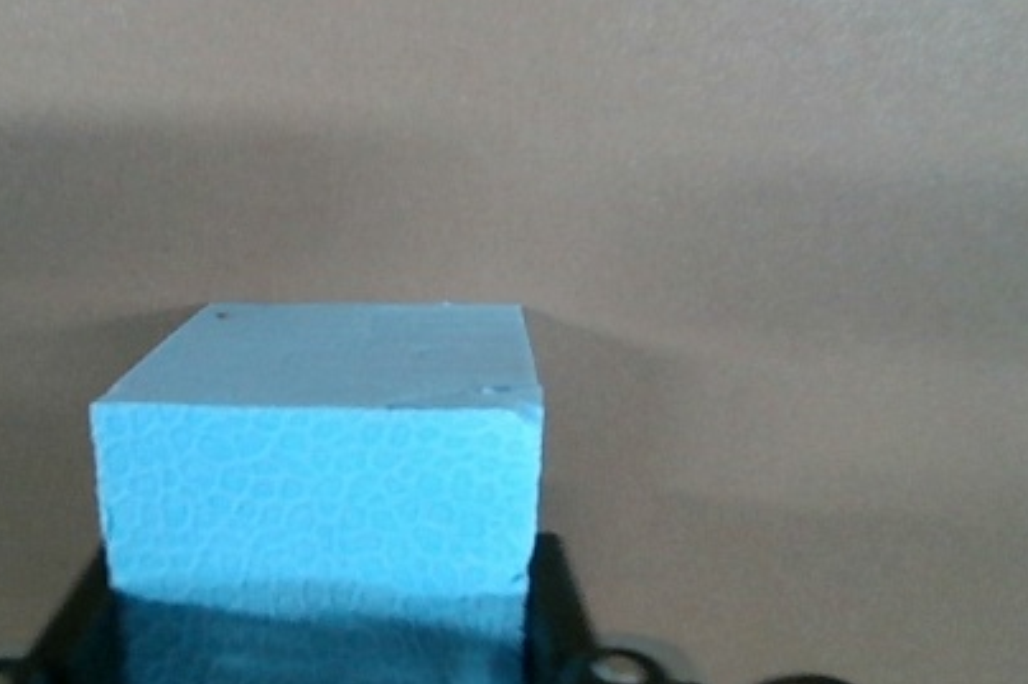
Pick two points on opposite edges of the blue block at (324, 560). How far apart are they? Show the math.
Actual size ~ 5.7 cm
Opposite edges: (108, 560), (527, 560)
Size in the image = 527 - 108 = 419 px
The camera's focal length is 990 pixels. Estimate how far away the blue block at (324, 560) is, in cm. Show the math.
Depth = focal length * actual size / size in the image = 990 * 5.7 / 419 = 13.5 cm
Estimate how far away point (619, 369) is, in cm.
18.1
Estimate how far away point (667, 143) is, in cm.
17.5
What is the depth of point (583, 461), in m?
0.185
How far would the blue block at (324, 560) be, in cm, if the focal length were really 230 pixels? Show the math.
Depth = focal length * actual size / size in the image = 230 * 5.7 / 419 = 3.1 cm
